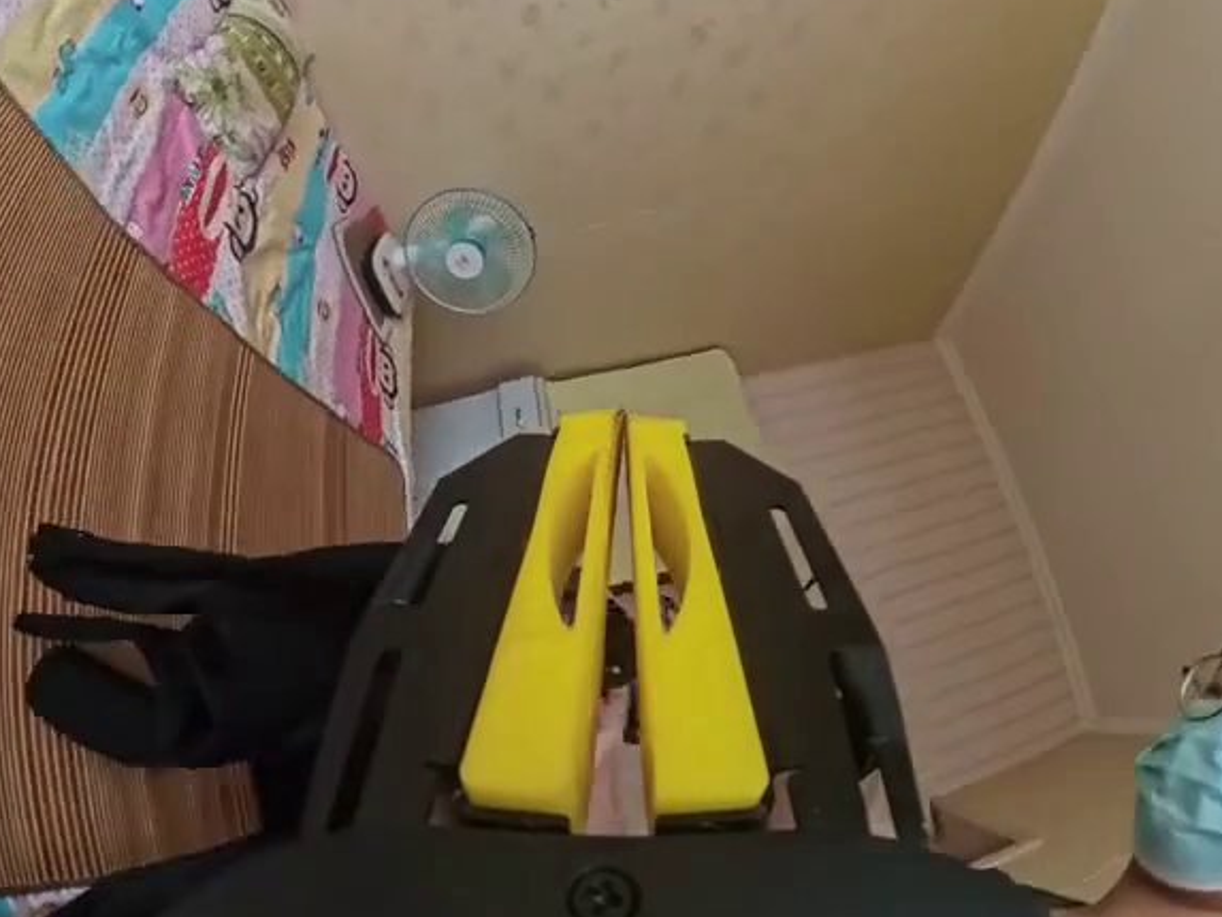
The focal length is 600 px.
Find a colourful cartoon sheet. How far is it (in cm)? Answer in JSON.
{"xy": [186, 79], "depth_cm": 79.9}
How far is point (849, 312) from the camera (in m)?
2.809
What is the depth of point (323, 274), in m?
1.323
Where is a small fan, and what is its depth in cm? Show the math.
Position in the image: (463, 250)
Opposite edges: (451, 190), (451, 310)
Span in the image = 310 - 190 = 120 px
Real span: about 34.1 cm
Distance from the camera = focal length * real span / span in the image = 600 * 34.1 / 120 = 170.5 cm
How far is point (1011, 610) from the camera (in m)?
2.616
